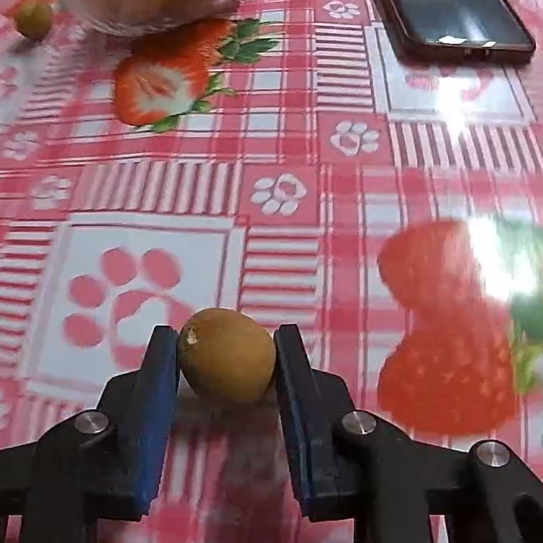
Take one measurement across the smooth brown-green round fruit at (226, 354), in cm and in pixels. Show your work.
Actual size ≈ 2.4 cm
Edge pixels: (220, 401), (232, 310)
Size in pixels = √((232 - 220)² + (401 - 310)²) = 92 px
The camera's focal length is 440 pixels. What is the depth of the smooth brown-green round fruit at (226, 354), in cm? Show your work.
Depth = focal length × actual size / size in pixels = 440 × 2.4 / 92 = 11.5 cm
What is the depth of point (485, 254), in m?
0.134
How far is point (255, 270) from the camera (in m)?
0.147
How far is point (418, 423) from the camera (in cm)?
11.3
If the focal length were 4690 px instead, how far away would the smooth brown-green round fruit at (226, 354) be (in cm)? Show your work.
Depth = focal length × actual size / size in pixels = 4690 × 2.4 / 92 = 122.3 cm
